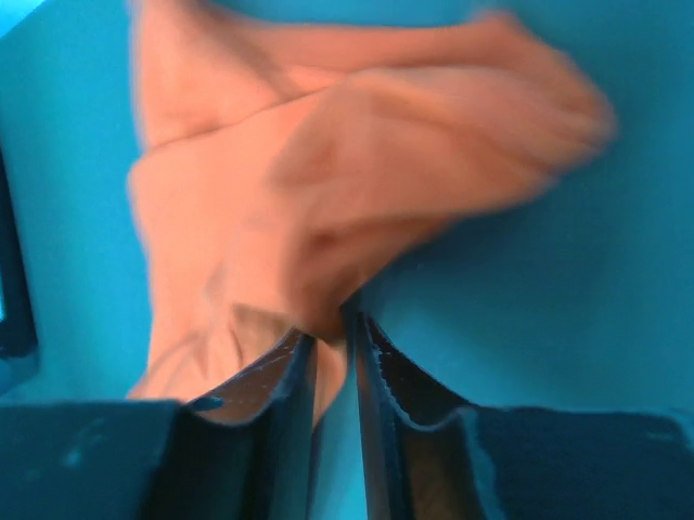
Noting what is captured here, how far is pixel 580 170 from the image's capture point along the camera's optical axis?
117 mm

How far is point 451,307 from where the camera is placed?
149 millimetres

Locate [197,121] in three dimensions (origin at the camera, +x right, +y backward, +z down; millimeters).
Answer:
(-73, -207, -70)

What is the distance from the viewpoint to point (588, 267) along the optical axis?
120mm

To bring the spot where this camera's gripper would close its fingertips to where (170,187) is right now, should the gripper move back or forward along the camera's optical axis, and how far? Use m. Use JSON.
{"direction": "forward", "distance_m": 0.076}

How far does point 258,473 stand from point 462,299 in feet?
0.351

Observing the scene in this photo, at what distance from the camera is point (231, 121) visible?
0.194 m

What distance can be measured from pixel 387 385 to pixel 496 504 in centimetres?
5.6

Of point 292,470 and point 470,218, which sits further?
point 470,218

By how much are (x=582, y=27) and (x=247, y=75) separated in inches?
4.96

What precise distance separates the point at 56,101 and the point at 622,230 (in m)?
0.390

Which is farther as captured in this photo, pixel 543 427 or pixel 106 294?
pixel 106 294

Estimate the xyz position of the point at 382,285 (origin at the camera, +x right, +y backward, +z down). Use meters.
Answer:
(0.014, -0.164, 0.008)

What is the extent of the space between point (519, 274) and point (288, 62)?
12.0 cm

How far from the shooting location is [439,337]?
0.153 metres

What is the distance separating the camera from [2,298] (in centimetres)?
44.7

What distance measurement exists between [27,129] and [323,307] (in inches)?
14.77

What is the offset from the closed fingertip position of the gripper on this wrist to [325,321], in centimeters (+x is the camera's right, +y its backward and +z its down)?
(-0.4, -1.5, 0.2)

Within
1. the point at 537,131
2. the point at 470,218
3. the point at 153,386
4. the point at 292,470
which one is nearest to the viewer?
the point at 292,470

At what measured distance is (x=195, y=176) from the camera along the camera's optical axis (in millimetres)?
211

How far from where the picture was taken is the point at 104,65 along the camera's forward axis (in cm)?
27.4

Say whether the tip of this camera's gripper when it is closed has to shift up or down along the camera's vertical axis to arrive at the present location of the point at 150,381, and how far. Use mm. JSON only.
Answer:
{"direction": "down", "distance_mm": 55}

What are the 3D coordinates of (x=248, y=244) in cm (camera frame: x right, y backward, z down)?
(-4.0, -17.4, -0.8)

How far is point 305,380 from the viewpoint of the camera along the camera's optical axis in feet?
0.303

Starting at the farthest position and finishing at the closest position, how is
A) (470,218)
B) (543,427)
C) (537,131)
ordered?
(470,218), (537,131), (543,427)

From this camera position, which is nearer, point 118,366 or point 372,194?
point 372,194

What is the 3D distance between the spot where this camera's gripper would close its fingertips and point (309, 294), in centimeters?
1.8
